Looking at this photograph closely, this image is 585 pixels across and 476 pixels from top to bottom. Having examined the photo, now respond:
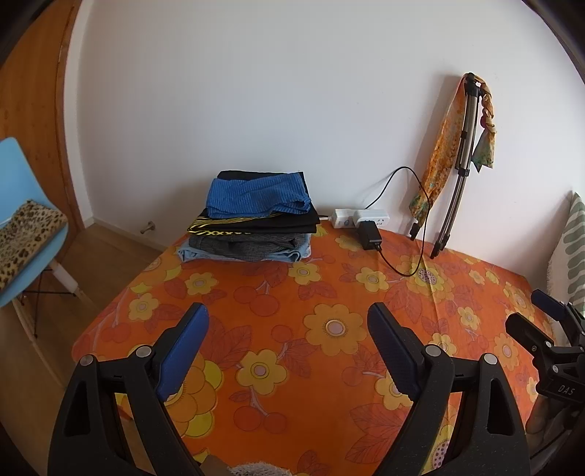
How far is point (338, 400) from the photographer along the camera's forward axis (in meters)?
0.243

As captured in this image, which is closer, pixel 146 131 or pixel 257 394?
pixel 257 394

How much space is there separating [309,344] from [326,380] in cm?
6.6

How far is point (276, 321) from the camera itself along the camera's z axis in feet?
1.153

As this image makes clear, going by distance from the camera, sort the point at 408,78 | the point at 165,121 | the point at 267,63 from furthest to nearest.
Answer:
1. the point at 165,121
2. the point at 267,63
3. the point at 408,78

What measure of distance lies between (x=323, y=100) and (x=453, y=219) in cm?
48.6

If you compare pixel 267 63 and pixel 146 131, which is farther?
pixel 146 131

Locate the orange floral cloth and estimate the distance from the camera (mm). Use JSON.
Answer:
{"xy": [293, 330], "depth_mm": 340}

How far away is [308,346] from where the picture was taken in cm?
31.5

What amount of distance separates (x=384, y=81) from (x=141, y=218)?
1.154m

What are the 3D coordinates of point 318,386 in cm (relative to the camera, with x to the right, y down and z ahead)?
(4.0, 19.3, 26.0)

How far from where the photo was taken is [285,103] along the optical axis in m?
0.524

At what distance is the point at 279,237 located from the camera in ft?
1.336

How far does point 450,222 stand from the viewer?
529mm

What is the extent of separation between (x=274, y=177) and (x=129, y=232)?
1039 millimetres

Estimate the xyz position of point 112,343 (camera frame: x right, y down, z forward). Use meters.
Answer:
(-0.297, 0.168, 0.265)

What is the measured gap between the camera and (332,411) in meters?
0.228

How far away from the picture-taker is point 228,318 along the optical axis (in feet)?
1.144
